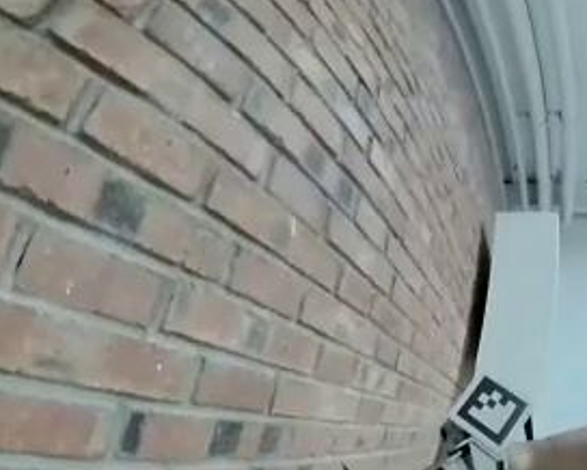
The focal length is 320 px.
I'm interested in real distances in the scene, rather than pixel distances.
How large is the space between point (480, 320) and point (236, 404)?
1444mm

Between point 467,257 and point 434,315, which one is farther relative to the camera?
point 467,257

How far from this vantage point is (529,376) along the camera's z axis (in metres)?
0.985

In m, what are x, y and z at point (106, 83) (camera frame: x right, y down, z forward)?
(-0.139, -0.128, 0.234)

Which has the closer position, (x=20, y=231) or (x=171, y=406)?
(x=20, y=231)

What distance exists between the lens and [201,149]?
0.301 meters

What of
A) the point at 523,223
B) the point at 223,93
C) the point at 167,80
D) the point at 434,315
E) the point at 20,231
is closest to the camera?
the point at 20,231

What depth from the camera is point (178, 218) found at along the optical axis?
27.5 centimetres

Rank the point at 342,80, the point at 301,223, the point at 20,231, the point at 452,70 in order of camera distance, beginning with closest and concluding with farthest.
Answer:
the point at 20,231 → the point at 301,223 → the point at 342,80 → the point at 452,70

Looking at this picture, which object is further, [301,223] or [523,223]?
[523,223]

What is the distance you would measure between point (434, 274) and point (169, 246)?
74.9 cm

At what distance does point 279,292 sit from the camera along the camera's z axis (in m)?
0.370

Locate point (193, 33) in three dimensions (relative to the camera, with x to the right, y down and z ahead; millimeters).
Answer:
(-89, -201, 303)

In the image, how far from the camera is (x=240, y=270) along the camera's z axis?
326 millimetres

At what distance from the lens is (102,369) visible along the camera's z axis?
0.673ft

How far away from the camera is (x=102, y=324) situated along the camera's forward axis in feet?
0.694

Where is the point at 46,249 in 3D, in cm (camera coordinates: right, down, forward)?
(-16.7, 0.0, 18.8)

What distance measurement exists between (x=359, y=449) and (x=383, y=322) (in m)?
0.250

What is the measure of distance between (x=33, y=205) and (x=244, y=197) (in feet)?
0.646

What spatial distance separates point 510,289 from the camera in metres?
1.180

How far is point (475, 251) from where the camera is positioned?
50.89 inches

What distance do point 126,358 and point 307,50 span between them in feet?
1.447

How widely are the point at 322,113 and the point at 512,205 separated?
268.1 cm
